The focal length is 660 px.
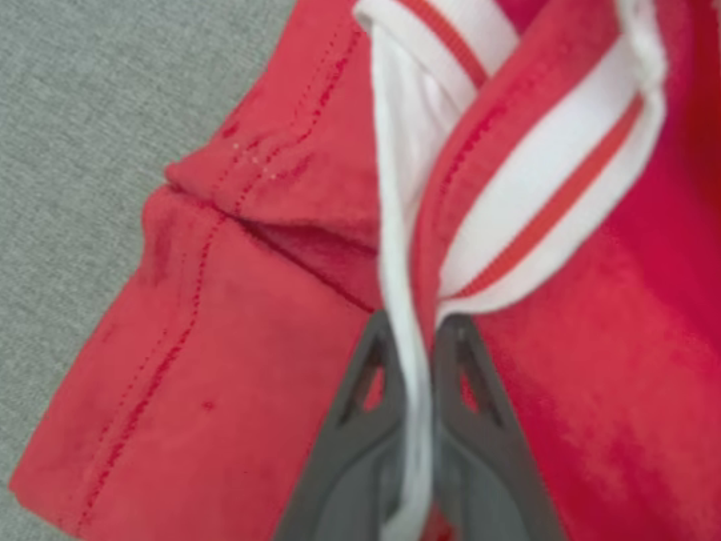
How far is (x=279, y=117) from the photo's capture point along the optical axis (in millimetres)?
157

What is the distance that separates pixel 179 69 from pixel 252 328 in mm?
75

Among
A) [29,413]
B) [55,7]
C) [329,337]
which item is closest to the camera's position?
[329,337]

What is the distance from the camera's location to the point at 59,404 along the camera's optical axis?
0.516ft

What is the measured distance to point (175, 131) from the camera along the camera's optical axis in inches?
6.88

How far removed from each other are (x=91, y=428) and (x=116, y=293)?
0.110 ft

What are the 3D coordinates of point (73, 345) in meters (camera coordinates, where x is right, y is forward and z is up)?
(-0.071, 0.169, -0.019)

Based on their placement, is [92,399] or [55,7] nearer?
[92,399]

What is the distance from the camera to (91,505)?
0.153 m

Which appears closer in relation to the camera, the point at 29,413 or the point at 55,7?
the point at 29,413

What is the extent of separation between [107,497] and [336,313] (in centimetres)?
6.7

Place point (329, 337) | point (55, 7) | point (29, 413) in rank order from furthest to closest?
point (55, 7) > point (29, 413) > point (329, 337)

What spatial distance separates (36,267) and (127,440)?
5.4cm

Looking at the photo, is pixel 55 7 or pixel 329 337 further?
pixel 55 7

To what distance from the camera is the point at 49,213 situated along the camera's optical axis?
17.7cm

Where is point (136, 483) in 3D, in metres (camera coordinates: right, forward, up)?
(-0.050, 0.151, -0.048)

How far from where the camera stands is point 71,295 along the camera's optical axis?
0.562ft

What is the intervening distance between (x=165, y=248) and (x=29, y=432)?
59 millimetres

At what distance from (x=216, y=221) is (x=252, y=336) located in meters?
0.027

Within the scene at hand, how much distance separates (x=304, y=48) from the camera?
6.32 inches

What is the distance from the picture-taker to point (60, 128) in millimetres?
181

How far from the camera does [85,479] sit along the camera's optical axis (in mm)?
154

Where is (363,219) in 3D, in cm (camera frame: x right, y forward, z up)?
(0.1, 14.1, 1.1)
